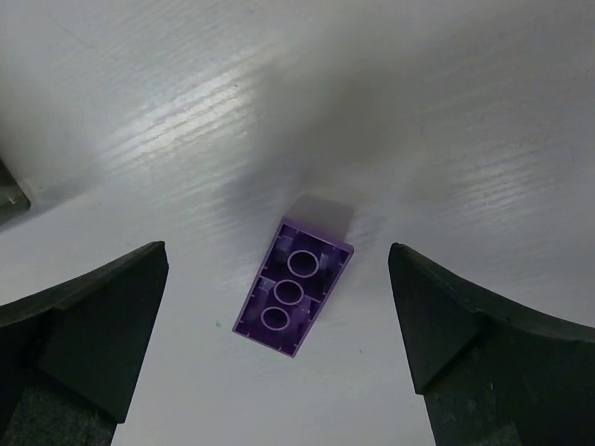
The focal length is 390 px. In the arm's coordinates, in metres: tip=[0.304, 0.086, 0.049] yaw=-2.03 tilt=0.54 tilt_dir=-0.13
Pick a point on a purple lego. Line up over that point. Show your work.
Purple lego: at (304, 263)
Spot straight below the gripper: (283, 238)
Offset right in the picture ≈ 0.009 m
Offset up in the picture ≈ -0.011 m
Picture right, in the arm's axes = (cos(yaw), sin(yaw)) = (cos(-2.03), sin(-2.03)) = (-0.443, -0.896)
Picture up, in the arm's axes = (-sin(yaw), cos(yaw)) = (0.896, -0.443)
Move = offset right * picture right + offset up * picture up = 0.009 * (-0.443, -0.896) + (-0.011) * (0.896, -0.443) = (-0.014, -0.003) m
New position = tip + move = (0.304, 0.086) + (-0.014, -0.003) = (0.290, 0.083) m
Length of the move = sqrt((-0.014)^2 + (-0.003)^2) = 0.014 m
Lined up already (within 0.02 m)? 0.014 < 0.02, so yes
